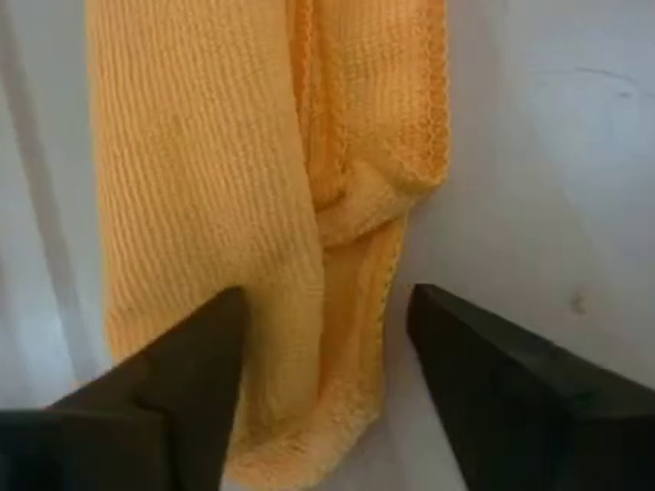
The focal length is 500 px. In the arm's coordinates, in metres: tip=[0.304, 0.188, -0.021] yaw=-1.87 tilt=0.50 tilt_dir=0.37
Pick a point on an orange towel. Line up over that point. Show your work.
Orange towel: pixel (267, 43)
Going straight down, the gripper lands at: (332, 303)
Error right in the picture ≈ -0.010 m
Error up in the picture ≈ 0.054 m
Picture right, in the arm's axes = (cos(yaw), sin(yaw)) = (cos(-1.87), sin(-1.87)) = (-0.295, -0.956)
Picture up, in the arm's axes = (-sin(yaw), cos(yaw)) = (0.956, -0.295)
Move = error right · picture right + error up · picture up = -0.010 · (-0.295, -0.956) + 0.054 · (0.956, -0.295) = (0.055, -0.006) m
Target = tip + move = (0.304, 0.188) + (0.055, -0.006) = (0.359, 0.182) m
Length of the move = √(0.055² + (-0.006)²) = 0.055 m
Lined up already (within 0.02 m)? 0.055 ≥ 0.02, so no
